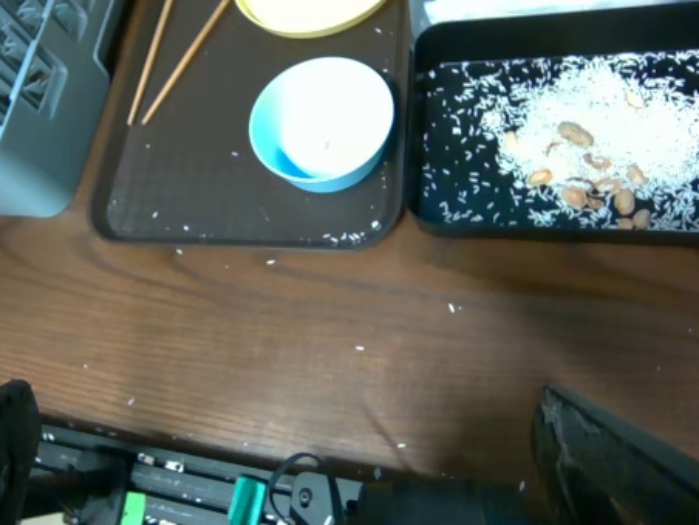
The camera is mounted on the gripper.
Q: I want to know the distance between the gripper fingertips and the light blue bowl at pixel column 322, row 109. In mm, please.
A: 390mm
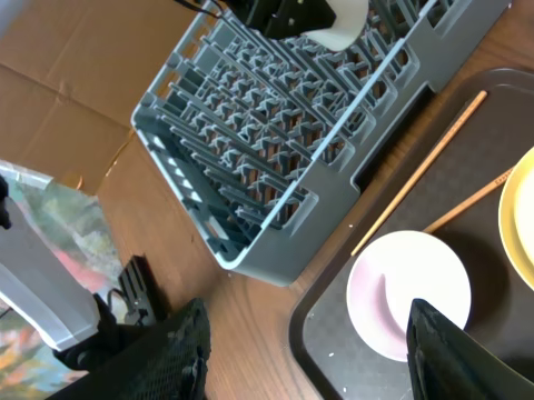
Q: I want to know the distance between the gripper fingertips and the chopstick at pixel column 481, row 96. In mm, please.
A: 395mm
